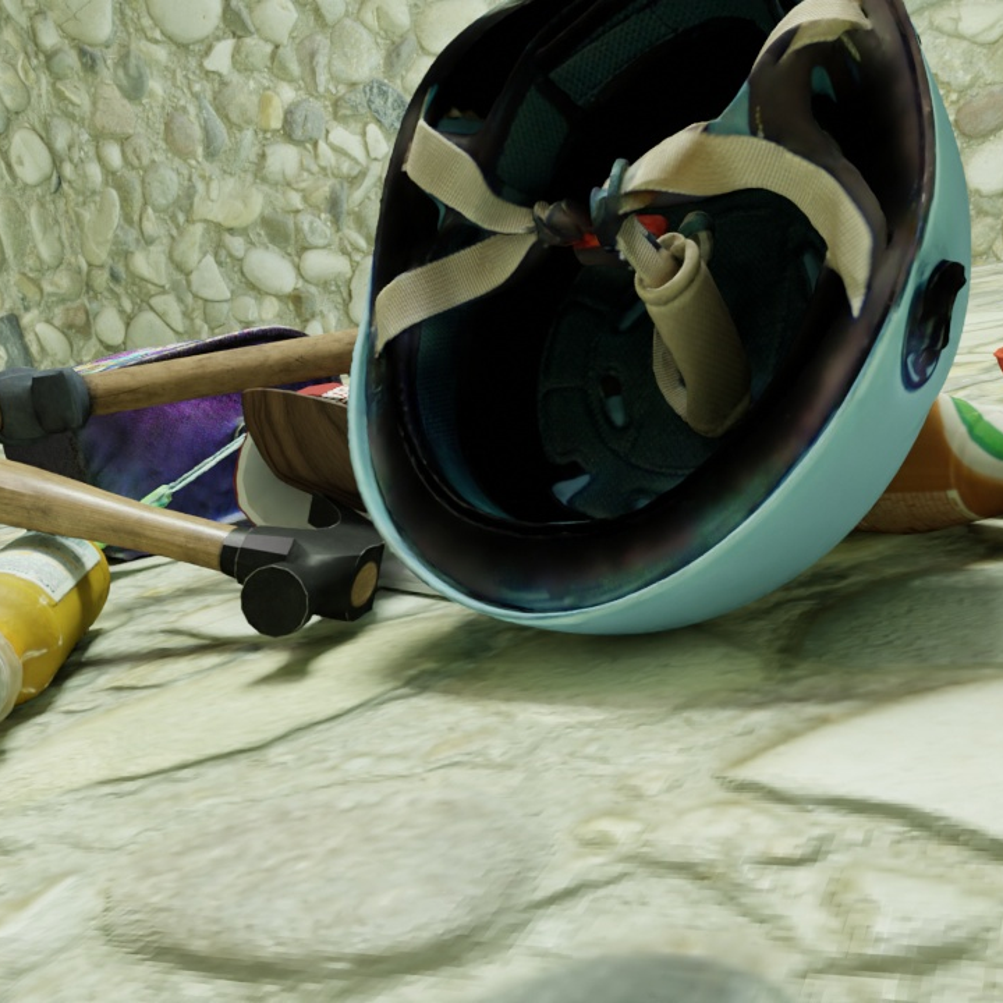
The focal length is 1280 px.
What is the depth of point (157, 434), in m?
0.826
